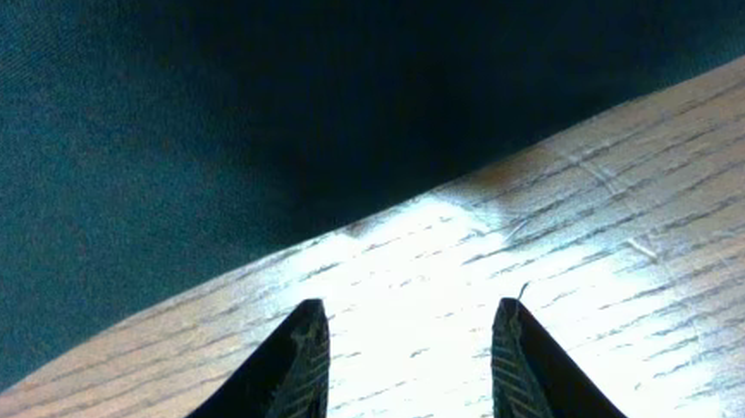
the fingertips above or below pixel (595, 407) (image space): Above.
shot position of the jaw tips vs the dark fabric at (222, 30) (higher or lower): Lower.
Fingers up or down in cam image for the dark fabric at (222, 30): Up.
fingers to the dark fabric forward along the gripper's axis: 1.1 inches.
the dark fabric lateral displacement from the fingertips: Left 1.3 inches.
